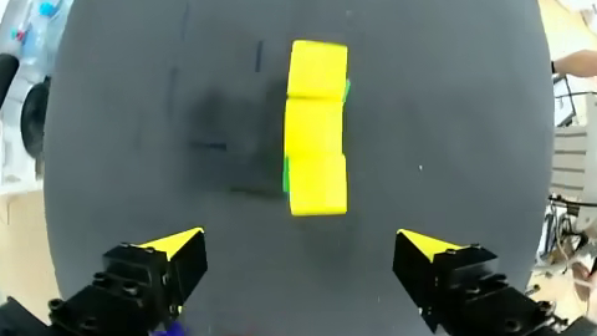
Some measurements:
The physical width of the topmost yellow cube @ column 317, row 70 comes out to 3.1 centimeters.
